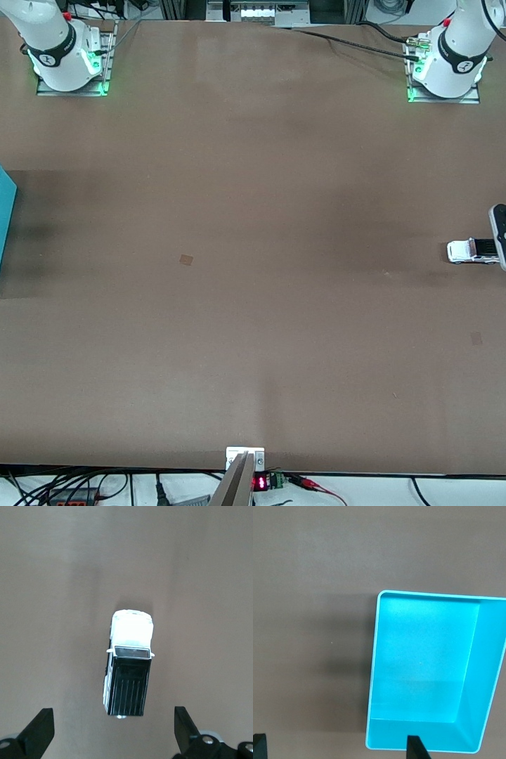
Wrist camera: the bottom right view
### Would the empty bin at (428, 739) make it through a 0.1 metres-wide passage?
No.

### Find the depth of the empty bin at (428, 739). I need it in m. Digits only.
0.524

